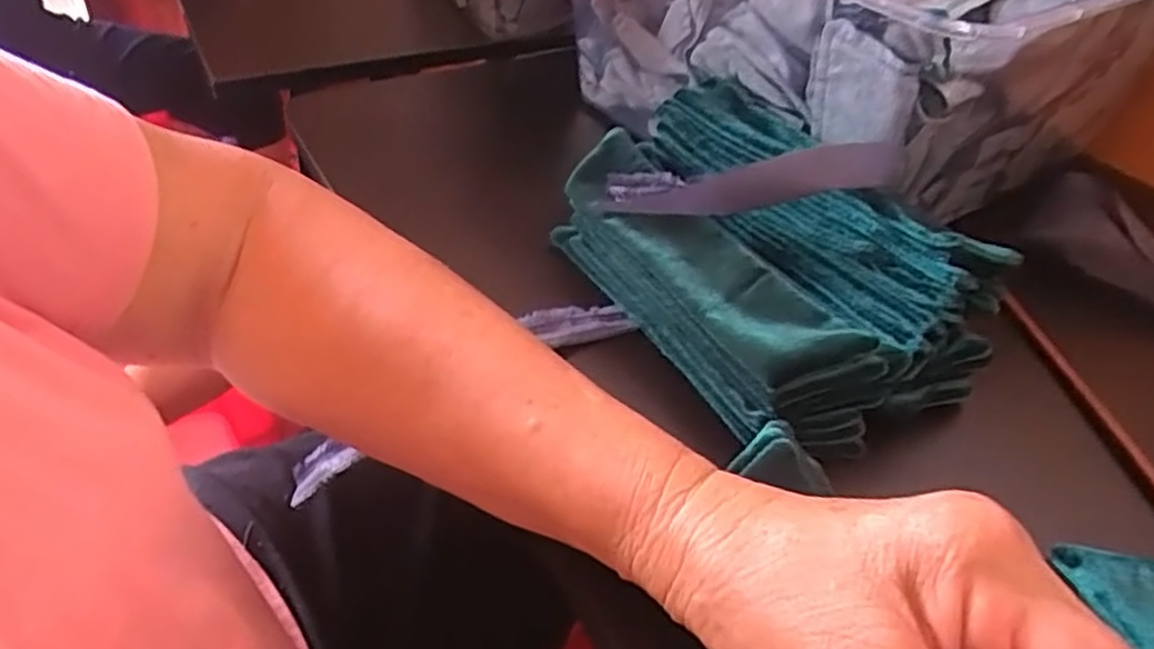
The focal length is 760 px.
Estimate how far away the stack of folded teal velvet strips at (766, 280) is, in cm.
36.6
